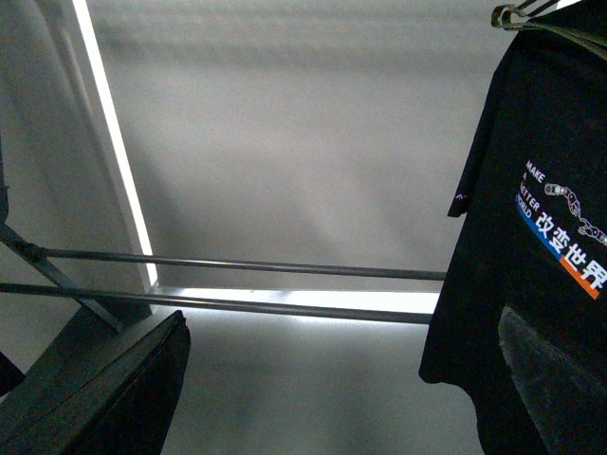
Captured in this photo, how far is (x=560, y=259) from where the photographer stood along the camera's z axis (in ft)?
1.716

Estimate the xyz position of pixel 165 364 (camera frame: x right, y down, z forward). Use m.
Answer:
(-0.031, 0.030, 0.085)

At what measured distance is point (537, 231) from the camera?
1.857 feet

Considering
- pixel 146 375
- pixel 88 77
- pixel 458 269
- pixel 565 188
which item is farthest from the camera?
pixel 88 77

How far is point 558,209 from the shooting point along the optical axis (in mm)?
520

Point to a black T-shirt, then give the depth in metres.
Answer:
(541,236), 0.558 metres

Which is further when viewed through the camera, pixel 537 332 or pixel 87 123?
pixel 87 123

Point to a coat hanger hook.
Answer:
(527, 14)

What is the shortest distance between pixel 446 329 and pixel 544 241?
0.321 metres

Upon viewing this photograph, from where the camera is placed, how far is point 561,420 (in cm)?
7.9

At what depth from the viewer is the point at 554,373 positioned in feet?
0.261

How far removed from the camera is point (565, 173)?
50.4cm

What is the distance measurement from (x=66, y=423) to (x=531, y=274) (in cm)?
65.6

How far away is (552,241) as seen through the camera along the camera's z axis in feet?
1.755

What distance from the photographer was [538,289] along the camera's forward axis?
57.3cm

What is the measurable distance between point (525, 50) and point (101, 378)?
69.8 cm

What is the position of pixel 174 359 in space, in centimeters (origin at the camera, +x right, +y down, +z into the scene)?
(-3.1, 3.0, 8.9)

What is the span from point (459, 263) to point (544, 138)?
0.282m
